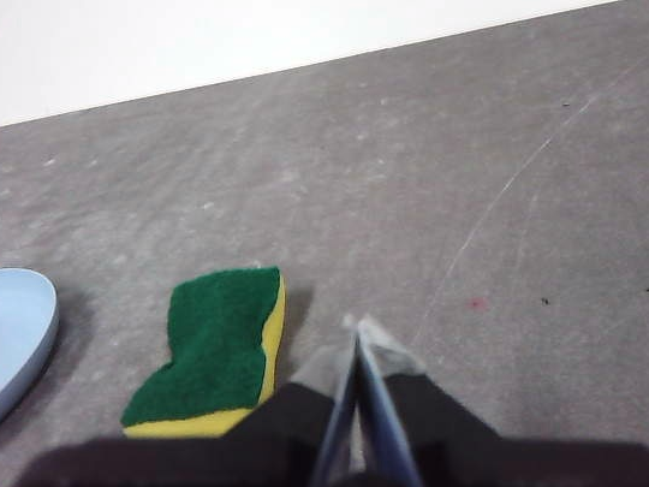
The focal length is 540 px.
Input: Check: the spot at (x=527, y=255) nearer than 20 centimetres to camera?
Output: no
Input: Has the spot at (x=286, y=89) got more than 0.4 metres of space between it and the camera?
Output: yes
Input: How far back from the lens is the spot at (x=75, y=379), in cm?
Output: 34.4 centimetres
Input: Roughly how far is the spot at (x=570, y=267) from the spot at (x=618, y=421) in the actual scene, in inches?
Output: 4.0 inches
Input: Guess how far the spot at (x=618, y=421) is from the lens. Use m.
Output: 0.224 metres
